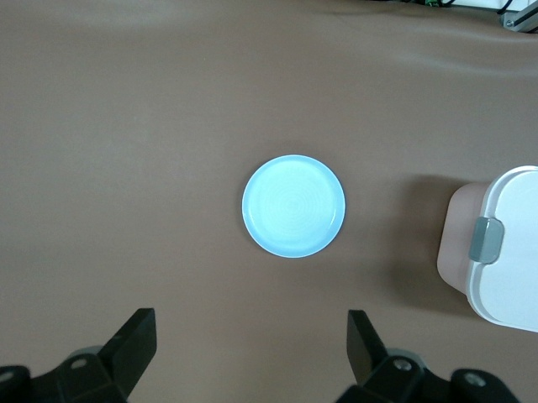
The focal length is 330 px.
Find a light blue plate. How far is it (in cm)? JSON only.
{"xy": [294, 201], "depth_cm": 59.9}
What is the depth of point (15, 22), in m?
0.572
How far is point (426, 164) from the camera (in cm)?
61.1
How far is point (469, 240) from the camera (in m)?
0.501
